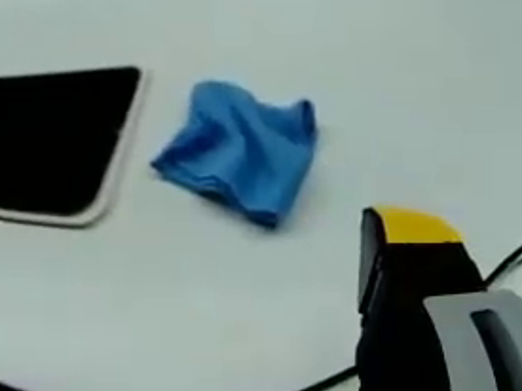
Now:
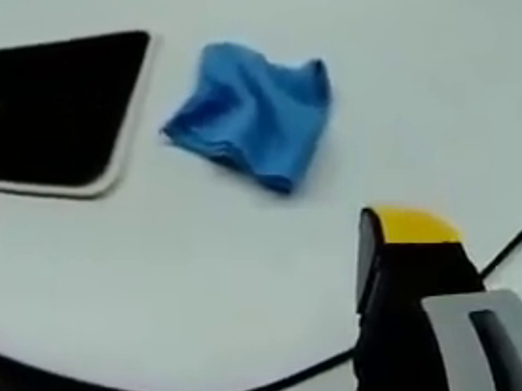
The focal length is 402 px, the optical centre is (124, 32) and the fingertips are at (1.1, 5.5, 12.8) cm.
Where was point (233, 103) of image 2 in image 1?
[222, 140]
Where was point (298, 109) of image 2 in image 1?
[287, 146]
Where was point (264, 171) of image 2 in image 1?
[252, 206]
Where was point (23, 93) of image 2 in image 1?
[14, 122]
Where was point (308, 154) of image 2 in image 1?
[295, 190]
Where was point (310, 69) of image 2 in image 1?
[298, 109]
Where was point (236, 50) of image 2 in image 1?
[226, 88]
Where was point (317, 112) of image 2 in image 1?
[305, 150]
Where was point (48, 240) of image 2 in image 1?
[37, 266]
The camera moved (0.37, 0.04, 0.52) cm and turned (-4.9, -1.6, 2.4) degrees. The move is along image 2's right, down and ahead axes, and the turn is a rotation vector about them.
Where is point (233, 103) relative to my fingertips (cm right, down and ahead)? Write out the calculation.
Match in image 1: (222, 140)
Lens distortion: small
Corrected for the turn = (222, 140) rotated by (4.9, 1.6, -2.4) degrees = (236, 100)
Parallax in x = 236 - 233 = 3 px, too small to triangulate
Depth ≈ 21.3 cm
Right of the camera ≈ 6.0 cm
Down from the camera ≈ 3.9 cm
Offset = (right, down, depth) - fingertips = (6.0, 3.9, 21.3) - (1.1, 5.5, 12.8) = (4.9, -1.6, 8.5) cm
If I closed now, would that point be between the fingertips? no
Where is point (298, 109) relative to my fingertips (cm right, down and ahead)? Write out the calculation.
Match in image 1: (287, 146)
Lens distortion: too large to triangulate
Depth ≈ 19.1 cm
Right of the camera ≈ 9.0 cm
Down from the camera ≈ 3.9 cm
Offset = (right, down, depth) - fingertips = (9.0, 3.9, 19.1) - (1.1, 5.5, 12.8) = (7.9, -1.6, 6.3) cm
If I closed now, would that point be between the fingertips? no
